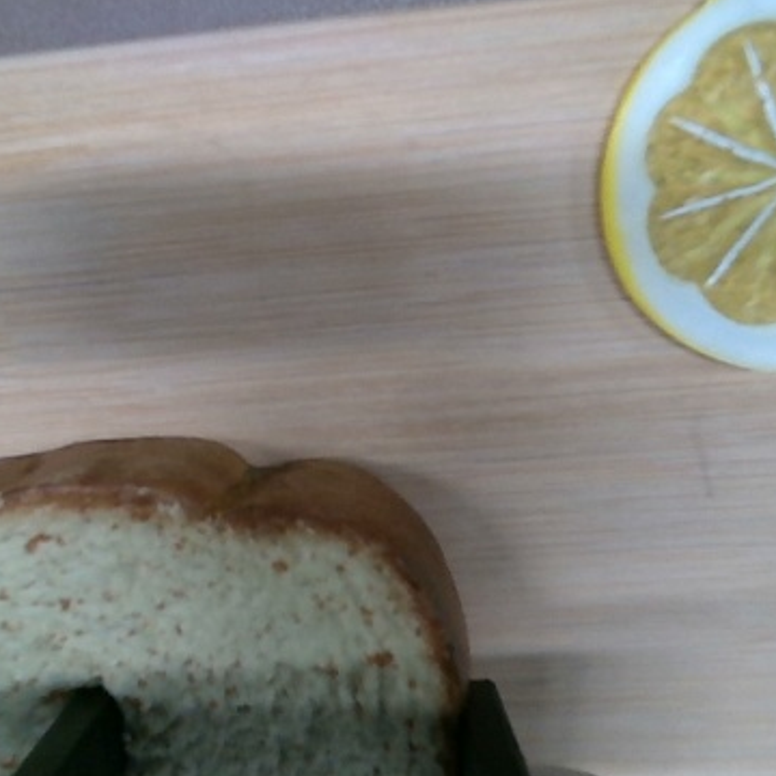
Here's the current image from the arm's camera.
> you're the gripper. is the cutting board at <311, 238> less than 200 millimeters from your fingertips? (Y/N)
Y
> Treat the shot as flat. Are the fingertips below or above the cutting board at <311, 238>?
below
